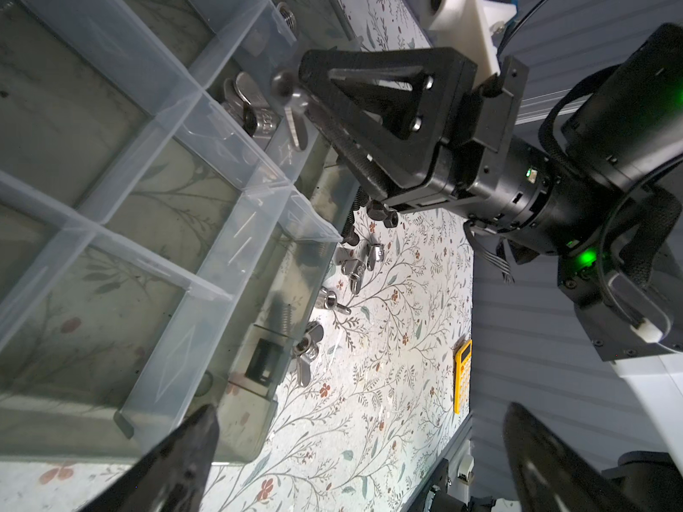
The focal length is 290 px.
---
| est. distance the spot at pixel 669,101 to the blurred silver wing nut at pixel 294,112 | 18.9 cm. |
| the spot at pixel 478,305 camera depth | 74.7 cm. |
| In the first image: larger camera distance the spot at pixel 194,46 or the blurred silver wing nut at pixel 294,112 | The spot at pixel 194,46. |
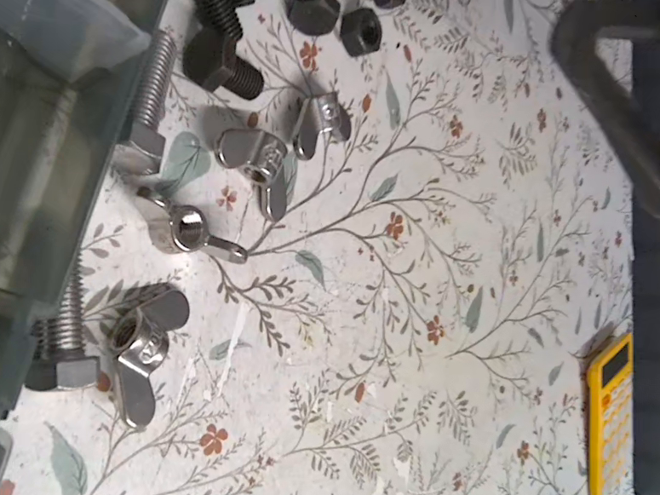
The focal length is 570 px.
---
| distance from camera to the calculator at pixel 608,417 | 56.3 cm. |
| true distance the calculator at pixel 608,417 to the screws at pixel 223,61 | 49.8 cm. |
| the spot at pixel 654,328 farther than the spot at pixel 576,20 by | 48.6 cm. |
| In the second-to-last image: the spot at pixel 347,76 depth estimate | 15.0 cm. |
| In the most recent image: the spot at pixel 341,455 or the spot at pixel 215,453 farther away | The spot at pixel 341,455. |
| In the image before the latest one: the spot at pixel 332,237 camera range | 22.3 cm. |
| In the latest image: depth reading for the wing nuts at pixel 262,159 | 25.4 cm. |
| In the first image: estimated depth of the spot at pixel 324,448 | 30.0 cm. |
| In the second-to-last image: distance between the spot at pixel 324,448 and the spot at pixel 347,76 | 31.4 cm. |
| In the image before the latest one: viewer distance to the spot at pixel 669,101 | 12.8 cm. |
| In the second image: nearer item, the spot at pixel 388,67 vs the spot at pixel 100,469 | The spot at pixel 100,469. |
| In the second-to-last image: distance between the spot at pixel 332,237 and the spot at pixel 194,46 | 14.6 cm. |
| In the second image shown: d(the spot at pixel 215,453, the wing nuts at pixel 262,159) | 12.5 cm. |
